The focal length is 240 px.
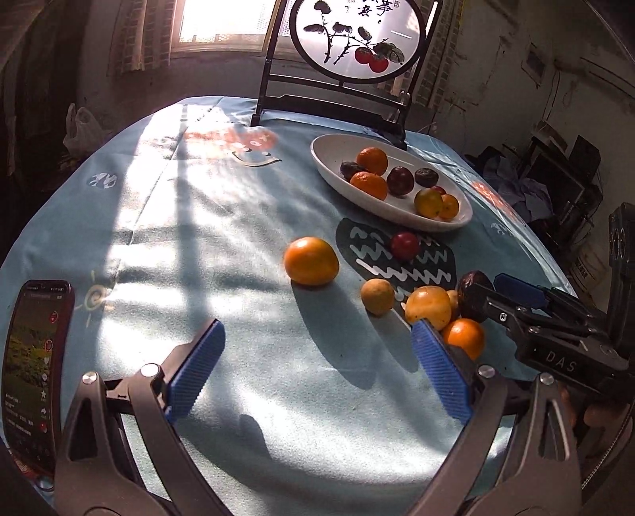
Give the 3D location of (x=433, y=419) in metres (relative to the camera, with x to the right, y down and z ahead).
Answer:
(0.080, 0.116, 0.125)

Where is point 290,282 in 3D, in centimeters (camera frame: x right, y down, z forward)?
(-2.1, 2.4, 18.7)

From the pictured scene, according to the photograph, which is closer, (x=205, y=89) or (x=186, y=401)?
(x=186, y=401)

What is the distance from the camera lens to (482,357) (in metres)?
0.168

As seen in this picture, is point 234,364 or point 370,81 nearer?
point 234,364

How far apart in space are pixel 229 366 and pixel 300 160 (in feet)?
0.971

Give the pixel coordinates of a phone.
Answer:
(35, 364)

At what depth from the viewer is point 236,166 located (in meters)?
0.294

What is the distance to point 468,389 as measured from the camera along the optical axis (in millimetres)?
61

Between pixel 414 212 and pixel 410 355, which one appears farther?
pixel 414 212

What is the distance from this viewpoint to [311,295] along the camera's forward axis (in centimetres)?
18.4

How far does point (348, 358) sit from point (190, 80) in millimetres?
1272

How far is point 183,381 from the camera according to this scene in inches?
2.64

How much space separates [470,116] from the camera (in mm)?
1086

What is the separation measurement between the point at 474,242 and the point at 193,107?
655 mm

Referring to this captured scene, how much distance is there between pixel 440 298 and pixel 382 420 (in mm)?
99

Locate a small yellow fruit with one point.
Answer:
(377, 297)

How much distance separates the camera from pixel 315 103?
1.608ft

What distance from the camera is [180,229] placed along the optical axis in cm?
19.6
